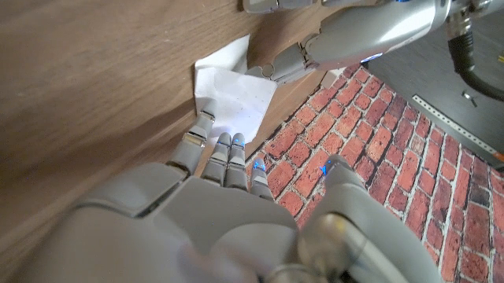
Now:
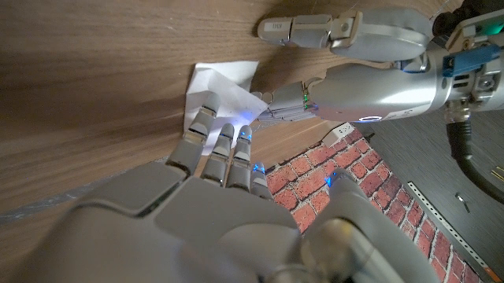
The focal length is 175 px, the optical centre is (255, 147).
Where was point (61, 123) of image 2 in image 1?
[106, 159]
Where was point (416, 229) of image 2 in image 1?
[425, 140]
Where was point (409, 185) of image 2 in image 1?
[414, 99]
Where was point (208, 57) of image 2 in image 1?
[204, 52]
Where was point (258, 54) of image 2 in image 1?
[248, 28]
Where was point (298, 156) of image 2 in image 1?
[301, 106]
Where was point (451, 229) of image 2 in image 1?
[459, 128]
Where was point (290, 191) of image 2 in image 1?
[301, 143]
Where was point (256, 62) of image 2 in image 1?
[247, 36]
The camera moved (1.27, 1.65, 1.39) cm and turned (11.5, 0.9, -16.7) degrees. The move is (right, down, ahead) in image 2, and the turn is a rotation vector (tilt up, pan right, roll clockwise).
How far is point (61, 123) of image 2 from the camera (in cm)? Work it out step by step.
Match in image 1: (106, 159)
Lens distortion: small
Without the rotation = (106, 159) rotated by (-11.5, -0.9, 16.7) degrees = (98, 150)
Parallax in x = 98 - 61 = 37 px
Pixels from centre = 98 - 255 = -157 px
Depth = (focal length * move right - pixels from centre * move ahead) / parallax = (175 * 1.27 - (-157) * 1.39) / 37 = (222.25 - (-218.23)) / 37 = 440.48 / 37 = 11.9 cm
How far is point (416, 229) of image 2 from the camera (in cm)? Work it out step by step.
Match in image 1: (425, 140)
Lens distortion: small, but non-square pixels can throw off triangulation
Depth: about 70.1 cm
